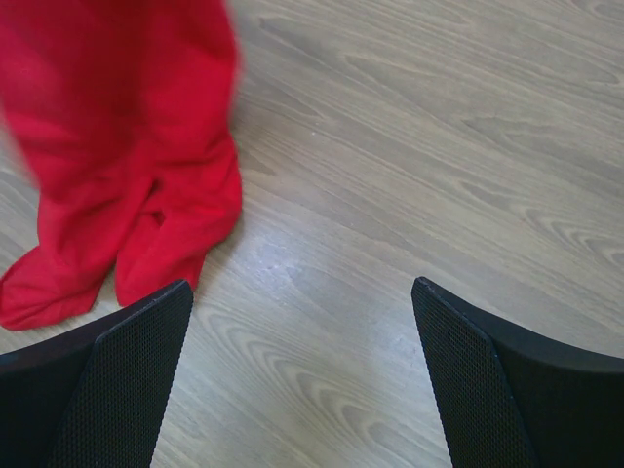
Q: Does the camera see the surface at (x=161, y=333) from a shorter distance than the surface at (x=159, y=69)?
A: Yes
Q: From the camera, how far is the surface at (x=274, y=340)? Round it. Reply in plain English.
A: About 31 centimetres from the camera.
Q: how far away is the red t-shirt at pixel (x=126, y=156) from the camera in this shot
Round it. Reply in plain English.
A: I'd estimate 32 centimetres.
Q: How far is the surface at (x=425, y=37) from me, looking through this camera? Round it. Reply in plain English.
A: Close to 38 centimetres.
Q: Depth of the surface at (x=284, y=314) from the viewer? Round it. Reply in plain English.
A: Roughly 31 centimetres from the viewpoint.
